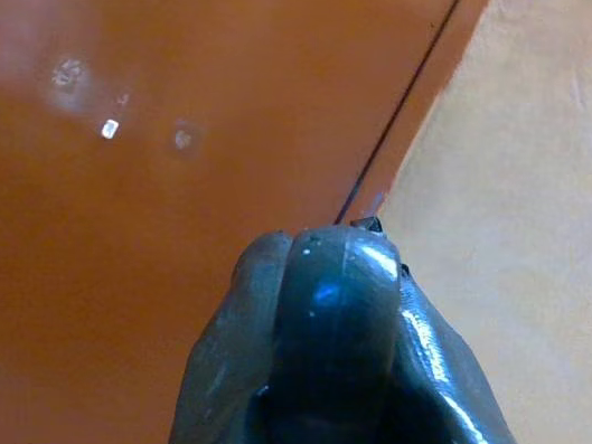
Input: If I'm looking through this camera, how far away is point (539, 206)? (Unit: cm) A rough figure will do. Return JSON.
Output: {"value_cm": 56}
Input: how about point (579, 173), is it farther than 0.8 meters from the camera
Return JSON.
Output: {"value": false}
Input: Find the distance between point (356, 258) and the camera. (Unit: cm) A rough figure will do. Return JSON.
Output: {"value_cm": 6}
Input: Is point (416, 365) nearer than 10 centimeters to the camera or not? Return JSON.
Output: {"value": true}
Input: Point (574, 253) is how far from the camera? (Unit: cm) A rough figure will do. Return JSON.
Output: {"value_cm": 55}
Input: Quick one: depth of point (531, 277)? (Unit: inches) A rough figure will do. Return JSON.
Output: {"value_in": 22}
